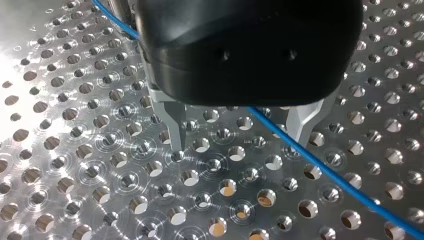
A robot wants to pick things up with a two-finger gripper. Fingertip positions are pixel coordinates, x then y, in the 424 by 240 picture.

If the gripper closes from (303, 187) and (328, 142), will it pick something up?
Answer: Yes

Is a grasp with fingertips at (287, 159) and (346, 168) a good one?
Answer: No

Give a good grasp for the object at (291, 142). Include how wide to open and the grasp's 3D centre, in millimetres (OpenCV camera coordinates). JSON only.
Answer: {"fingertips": [[296, 182], [326, 140]], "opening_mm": 30, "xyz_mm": [50, 16, 158]}

